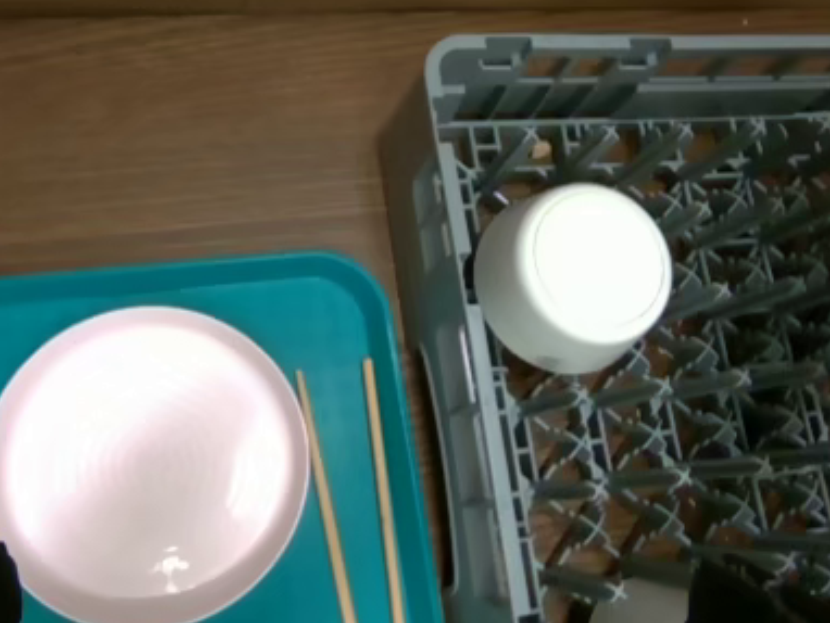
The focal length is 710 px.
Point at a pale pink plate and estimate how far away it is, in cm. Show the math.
Location: (144, 469)
Opposite edges: (61, 336), (231, 601)
Size in pixels = √((231 − 61)² + (601 − 336)²) = 315 px
True size ≈ 18.6 cm
Distance = focal length × true size ÷ size in pixels = 710 × 18.6 ÷ 315 = 41.9 cm
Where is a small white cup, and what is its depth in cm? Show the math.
Location: (574, 261)
Opposite edges: (503, 342), (638, 207)
Size in pixels = √((638 − 503)² + (342 − 207)²) = 191 px
True size ≈ 11.2 cm
Distance = focal length × true size ÷ size in pixels = 710 × 11.2 ÷ 191 = 41.6 cm
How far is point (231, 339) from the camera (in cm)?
44.0
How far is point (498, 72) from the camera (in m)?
0.45
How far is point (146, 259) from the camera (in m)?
0.46
